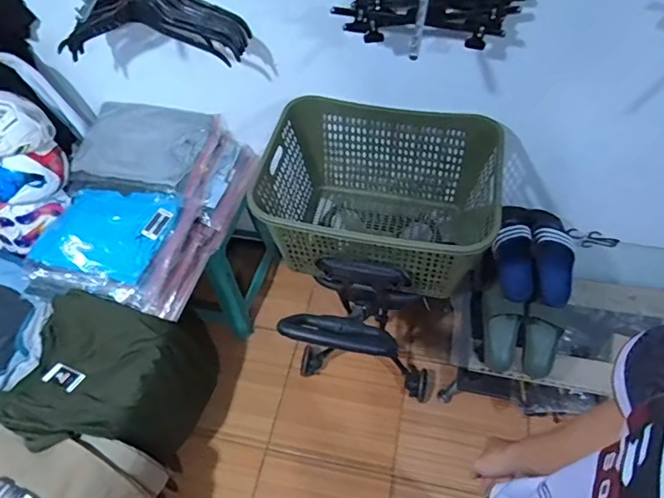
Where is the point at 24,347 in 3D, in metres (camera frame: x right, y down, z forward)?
(-0.759, 0.243, 1.214)

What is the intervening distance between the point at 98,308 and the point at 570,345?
140.5 cm

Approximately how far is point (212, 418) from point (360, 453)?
48.4 centimetres

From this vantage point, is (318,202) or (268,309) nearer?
(318,202)

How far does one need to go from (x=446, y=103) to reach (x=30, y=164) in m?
1.040

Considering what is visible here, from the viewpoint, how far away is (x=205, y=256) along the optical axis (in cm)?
133.5

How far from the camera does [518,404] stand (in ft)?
4.814

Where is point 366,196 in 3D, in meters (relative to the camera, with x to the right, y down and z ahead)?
(0.103, -0.159, 1.426)

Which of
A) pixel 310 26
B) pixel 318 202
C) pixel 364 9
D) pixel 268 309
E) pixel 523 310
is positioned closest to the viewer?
pixel 364 9

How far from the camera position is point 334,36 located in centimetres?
108.5

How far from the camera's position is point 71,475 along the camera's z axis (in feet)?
3.217

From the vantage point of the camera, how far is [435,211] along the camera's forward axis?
54.72 inches

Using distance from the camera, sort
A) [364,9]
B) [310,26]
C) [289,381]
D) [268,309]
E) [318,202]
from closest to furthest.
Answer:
[364,9] → [310,26] → [318,202] → [289,381] → [268,309]

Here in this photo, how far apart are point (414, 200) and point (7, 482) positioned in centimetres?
115.1

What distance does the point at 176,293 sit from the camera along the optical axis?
4.127 feet

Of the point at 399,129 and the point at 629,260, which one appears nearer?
the point at 399,129

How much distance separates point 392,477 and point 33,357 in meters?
1.034

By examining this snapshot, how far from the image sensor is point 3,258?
1.355 m

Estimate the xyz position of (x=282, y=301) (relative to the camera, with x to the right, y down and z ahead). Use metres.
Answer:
(-0.187, 0.197, 1.835)

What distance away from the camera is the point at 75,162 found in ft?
4.345

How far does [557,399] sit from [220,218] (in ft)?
3.619

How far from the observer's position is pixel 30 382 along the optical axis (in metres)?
1.147

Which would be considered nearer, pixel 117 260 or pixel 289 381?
pixel 117 260
